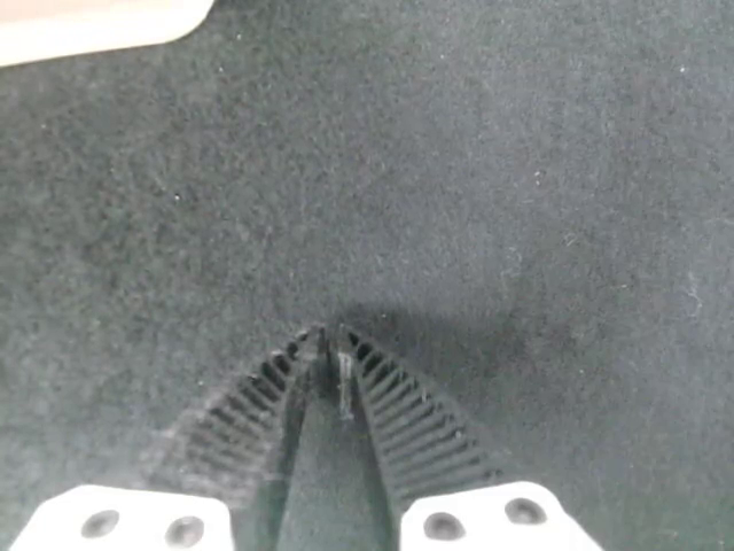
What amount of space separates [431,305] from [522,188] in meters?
0.039

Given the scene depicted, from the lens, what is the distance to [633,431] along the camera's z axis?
0.137m

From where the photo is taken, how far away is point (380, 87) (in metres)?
0.134

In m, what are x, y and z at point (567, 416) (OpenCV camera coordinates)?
(0.054, 0.039, 0.136)

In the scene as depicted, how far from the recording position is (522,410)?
0.135 metres

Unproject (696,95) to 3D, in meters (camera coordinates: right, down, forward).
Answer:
(0.093, -0.047, 0.144)

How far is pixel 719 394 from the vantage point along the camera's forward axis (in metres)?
0.140

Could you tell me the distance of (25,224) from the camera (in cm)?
12.3

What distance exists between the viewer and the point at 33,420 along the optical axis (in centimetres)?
12.3

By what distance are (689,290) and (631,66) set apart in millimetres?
63

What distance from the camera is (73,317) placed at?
0.407 feet

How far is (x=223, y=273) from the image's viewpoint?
12.9 centimetres

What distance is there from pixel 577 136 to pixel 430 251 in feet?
0.166

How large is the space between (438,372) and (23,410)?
0.100 m

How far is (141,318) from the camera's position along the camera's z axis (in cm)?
12.6

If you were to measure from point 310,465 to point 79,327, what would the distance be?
0.213ft

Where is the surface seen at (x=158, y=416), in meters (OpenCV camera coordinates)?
(-0.049, 0.036, 0.127)

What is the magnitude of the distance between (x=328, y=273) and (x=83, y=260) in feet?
0.192
